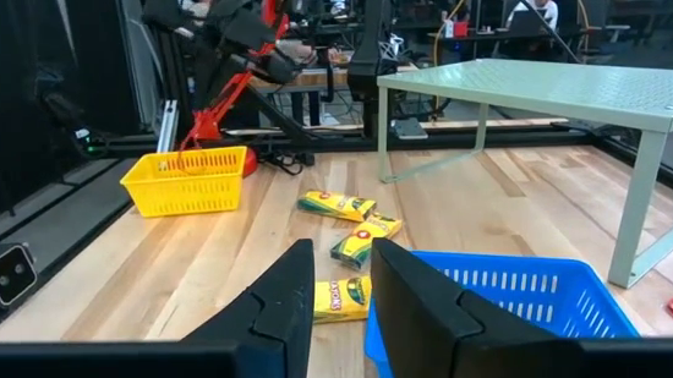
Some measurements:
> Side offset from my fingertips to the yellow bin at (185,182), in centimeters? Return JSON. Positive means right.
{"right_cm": -17.3}
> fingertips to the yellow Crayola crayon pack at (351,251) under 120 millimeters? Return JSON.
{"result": false}
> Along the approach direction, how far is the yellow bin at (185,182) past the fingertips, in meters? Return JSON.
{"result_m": 0.376}
